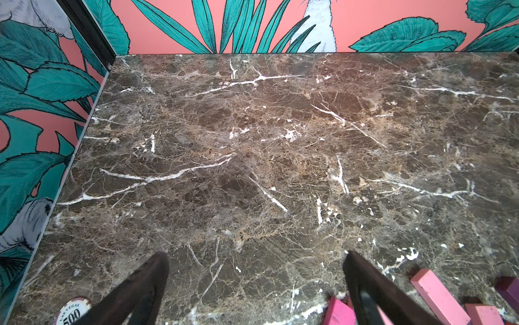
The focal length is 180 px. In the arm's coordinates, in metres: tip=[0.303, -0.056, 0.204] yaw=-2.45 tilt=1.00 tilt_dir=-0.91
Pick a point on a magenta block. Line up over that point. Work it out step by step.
Magenta block: pixel (339, 313)
Going straight down, the gripper lands at: (248, 267)
Error right in the picture ≈ 0.115 m
Error up in the picture ≈ -0.047 m
Picture right, in the arm's axes = (cos(yaw), sin(yaw)) = (cos(-2.45), sin(-2.45)) = (-0.770, -0.638)
Picture up, in the arm's axes = (-sin(yaw), cos(yaw)) = (0.638, -0.770)
Move = error right · picture right + error up · picture up = 0.115 · (-0.770, -0.638) + (-0.047) · (0.638, -0.770) = (-0.119, -0.037) m
Target = tip + move = (0.303, -0.056) + (-0.119, -0.037) = (0.184, -0.093) m
Length of the move = √((-0.119)² + (-0.037)²) = 0.125 m
Lined up before the move (within 0.02 m)? 0.125 ≥ 0.02, so no
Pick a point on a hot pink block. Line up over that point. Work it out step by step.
Hot pink block: pixel (435, 293)
Going straight down, the gripper lands at: (248, 267)
Error right in the picture ≈ 0.251 m
Error up in the picture ≈ -0.030 m
Picture right, in the arm's axes = (cos(yaw), sin(yaw)) = (cos(-2.45), sin(-2.45)) = (-0.770, -0.638)
Picture up, in the arm's axes = (-sin(yaw), cos(yaw)) = (0.638, -0.770)
Move = error right · picture right + error up · picture up = 0.251 · (-0.770, -0.638) + (-0.030) · (0.638, -0.770) = (-0.212, -0.137) m
Target = tip + move = (0.303, -0.056) + (-0.212, -0.137) = (0.091, -0.193) m
Length of the move = √((-0.212)² + (-0.137)²) = 0.252 m
Lined up before the move (within 0.02 m)? 0.252 ≥ 0.02, so no
